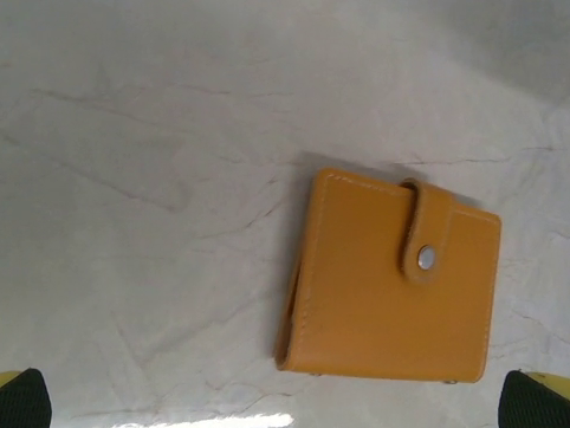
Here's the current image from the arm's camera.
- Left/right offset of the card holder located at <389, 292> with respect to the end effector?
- Something like 4.7 centimeters to the right.
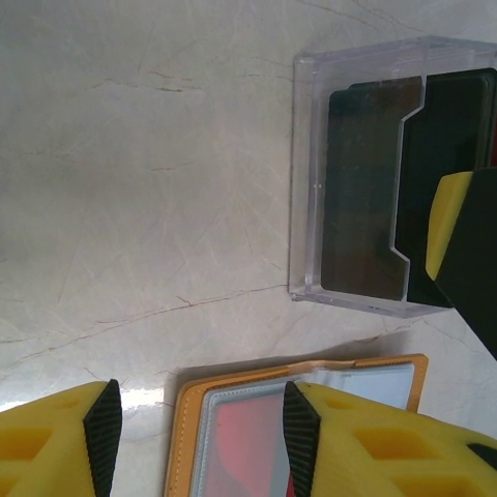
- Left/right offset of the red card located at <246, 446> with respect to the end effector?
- Something like 2.0 centimeters to the right.
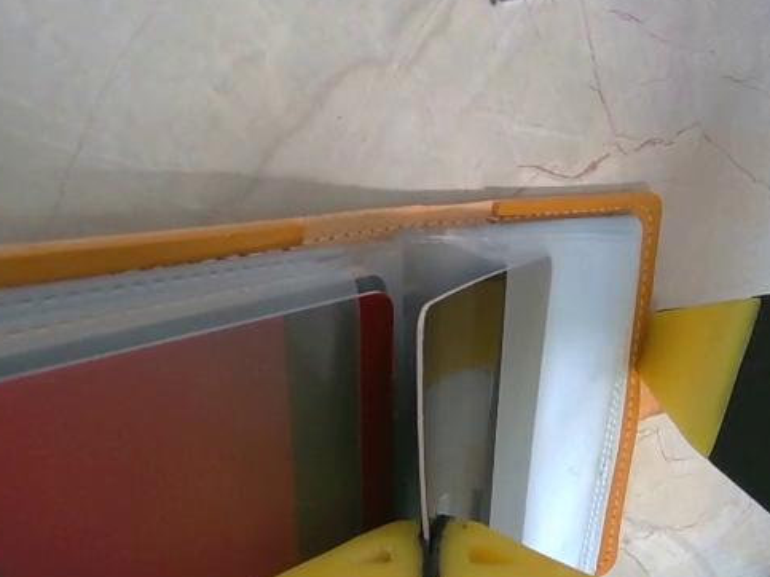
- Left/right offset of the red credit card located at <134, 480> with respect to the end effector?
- Something like 3.8 centimeters to the left.
